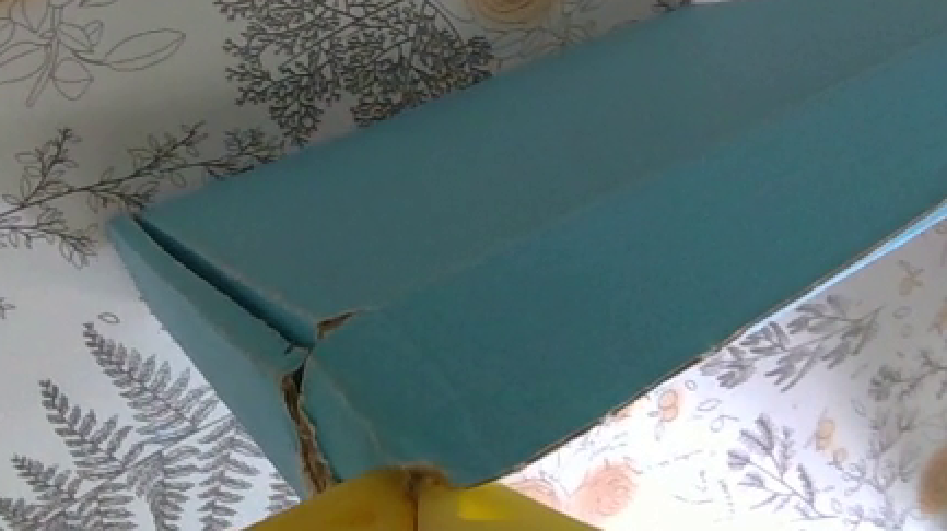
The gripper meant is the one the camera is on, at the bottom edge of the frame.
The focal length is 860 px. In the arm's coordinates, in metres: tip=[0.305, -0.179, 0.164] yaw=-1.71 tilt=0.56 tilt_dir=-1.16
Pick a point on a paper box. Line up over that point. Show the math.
Paper box: at (442, 287)
Going straight down, the gripper lands at: (340, 436)
Gap right in the picture: about 0.016 m
Gap up in the picture: about 0.018 m
Picture right, in the arm's axes = (cos(yaw), sin(yaw)) = (cos(-1.71), sin(-1.71)) = (-0.139, -0.990)
Picture up, in the arm's axes = (-sin(yaw), cos(yaw)) = (0.990, -0.139)
Move = gap right * picture right + gap up * picture up = 0.016 * (-0.139, -0.990) + 0.018 * (0.990, -0.139) = (0.016, -0.018) m
New position = tip + move = (0.305, -0.179) + (0.016, -0.018) = (0.321, -0.197) m
Distance to move = sqrt(0.016^2 + (-0.018)^2) = 0.024 m
Lined up to begin with (within 0.02 m)? 0.024 >= 0.02, so no
